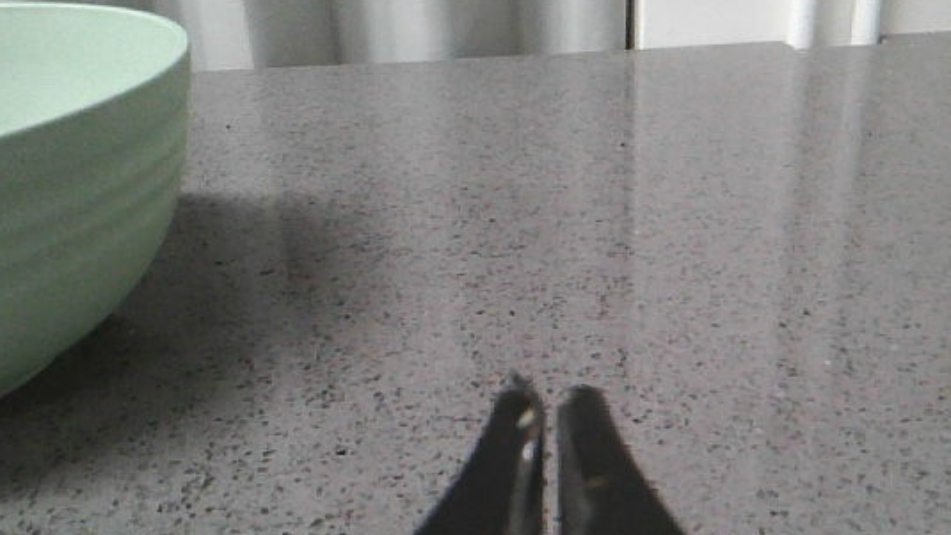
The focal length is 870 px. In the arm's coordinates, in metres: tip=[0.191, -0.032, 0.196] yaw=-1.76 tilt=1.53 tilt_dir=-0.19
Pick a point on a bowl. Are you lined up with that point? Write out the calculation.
Bowl: pixel (50, 178)
Where the gripper would land if lowered vertically: below the image
Error right in the image ≈ -0.121 m
Error up in the image ≈ 0.109 m
Image right, in the arm's axes = (cos(yaw), sin(yaw)) = (cos(-1.76), sin(-1.76)) = (-0.188, -0.982)
Image up, in the arm's axes = (-sin(yaw), cos(yaw)) = (0.982, -0.188)
Move = error right * image right + error up * image up = -0.121 * (-0.188, -0.982) + 0.109 * (0.982, -0.188) = (0.130, 0.098) m
Goal = tip + move = (0.191, -0.032) + (0.130, 0.098) = (0.321, 0.066) m
Length of the move = sqrt(0.130^2 + 0.098^2) = 0.163 m
Lined up (within 0.02 m)? 0.163 >= 0.02, so no
